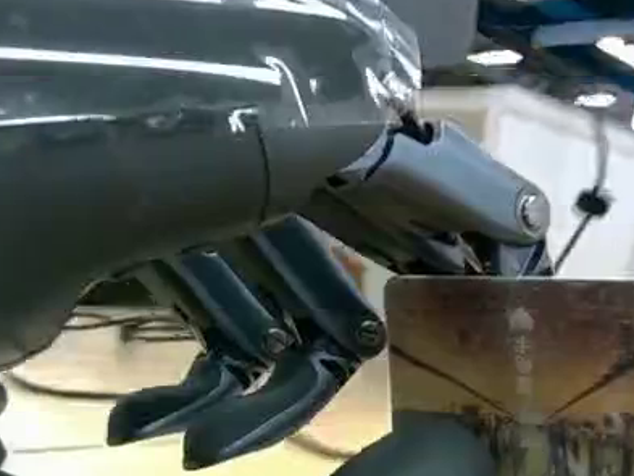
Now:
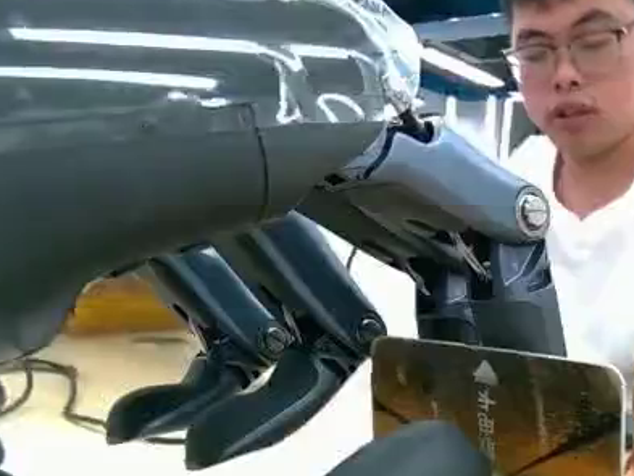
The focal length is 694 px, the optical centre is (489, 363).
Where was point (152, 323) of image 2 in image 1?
hidden
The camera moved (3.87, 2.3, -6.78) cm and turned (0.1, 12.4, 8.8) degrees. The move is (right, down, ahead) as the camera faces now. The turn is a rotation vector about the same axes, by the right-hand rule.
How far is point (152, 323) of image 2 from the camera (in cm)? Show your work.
In image 1: hidden, so can't triangulate
Estimated depth ≈ 91.4 cm
